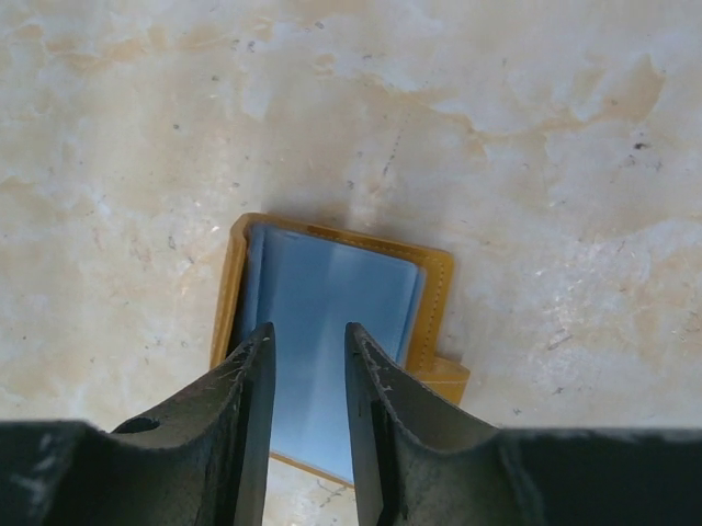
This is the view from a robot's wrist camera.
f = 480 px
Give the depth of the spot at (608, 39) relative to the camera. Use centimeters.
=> 16.1 cm from the camera.
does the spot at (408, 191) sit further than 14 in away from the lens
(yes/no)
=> no
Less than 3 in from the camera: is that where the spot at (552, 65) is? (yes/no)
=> no
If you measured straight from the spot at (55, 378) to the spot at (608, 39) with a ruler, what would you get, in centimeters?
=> Around 27.8 cm.
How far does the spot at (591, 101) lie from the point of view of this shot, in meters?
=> Roughly 0.165 m.
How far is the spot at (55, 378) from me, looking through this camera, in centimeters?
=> Close to 22.9 cm.
